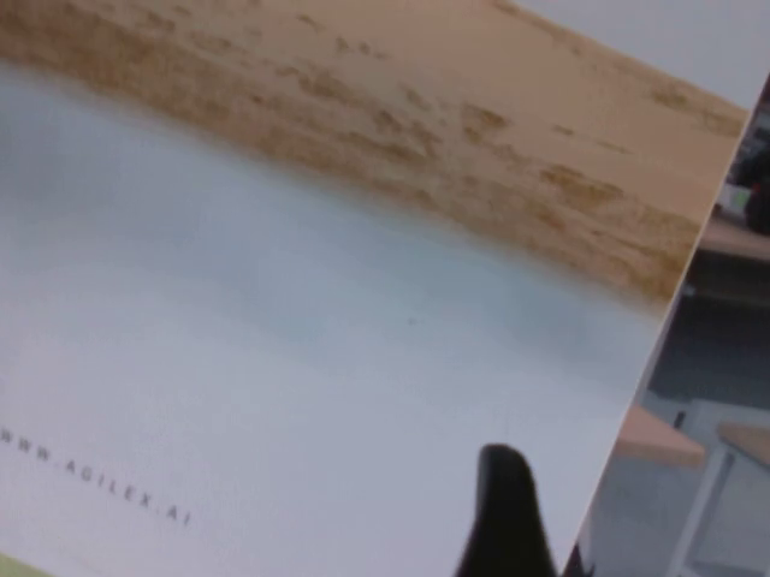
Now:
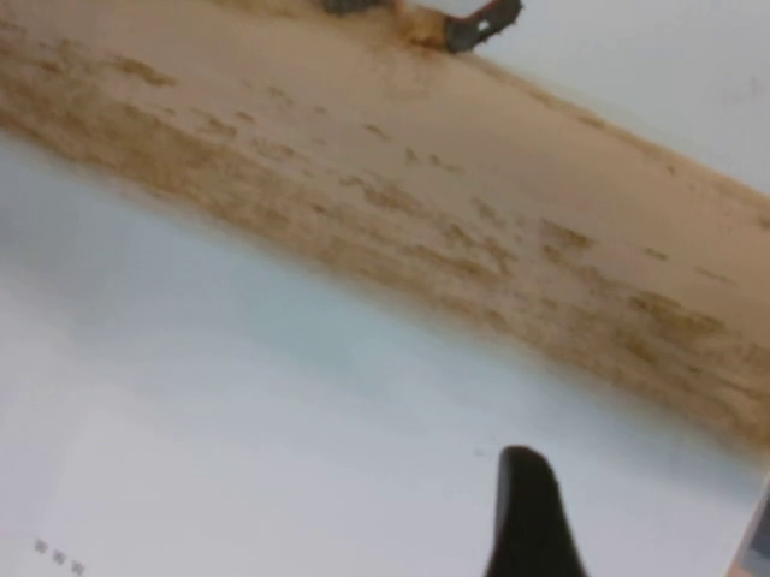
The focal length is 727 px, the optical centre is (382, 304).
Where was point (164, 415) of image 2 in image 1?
[119, 301]
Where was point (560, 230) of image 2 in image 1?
[479, 111]
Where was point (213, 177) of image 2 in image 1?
[154, 71]
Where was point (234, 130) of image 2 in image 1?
[172, 24]
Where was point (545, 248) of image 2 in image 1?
[467, 129]
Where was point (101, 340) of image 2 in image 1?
[54, 234]
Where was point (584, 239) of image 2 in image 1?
[500, 119]
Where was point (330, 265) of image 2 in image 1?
[269, 152]
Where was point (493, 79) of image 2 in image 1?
out of view
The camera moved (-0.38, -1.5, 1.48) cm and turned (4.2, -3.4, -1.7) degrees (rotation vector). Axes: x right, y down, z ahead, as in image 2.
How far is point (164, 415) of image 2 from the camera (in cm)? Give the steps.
Same point in image 1: (119, 301)
Lens distortion: small
With the camera's turn undone = (119, 301) rotated by (-4.2, 3.4, 1.7) degrees = (166, 347)
Parallax in y = 347 − 415 = -68 px
Pixels from centre = 347 − 304 = 43 px
Depth = (focal length × move down − pixels from centre × move ahead) / parallax = (727 × (-1.5) − 43 × 1.48) / (-68) = (-1090.5 − 63.64) / (-68) = -1154.14 / (-68) = 17.0 cm
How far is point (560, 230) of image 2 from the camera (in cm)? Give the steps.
Same point in image 1: (479, 111)
Lens distortion: small
With the camera's turn undone = (479, 111) rotated by (-4.2, 3.4, 1.7) degrees = (526, 169)
Parallax in y = 169 − 230 = -61 px
Pixels from centre = 169 − 304 = -135 px
Depth = (focal length × move down − pixels from centre × move ahead) / parallax = (727 × (-1.5) − (-135) × 1.48) / (-61) = (-1090.5 − (-199.8)) / (-61) = -890.7 / (-61) = 14.6 cm
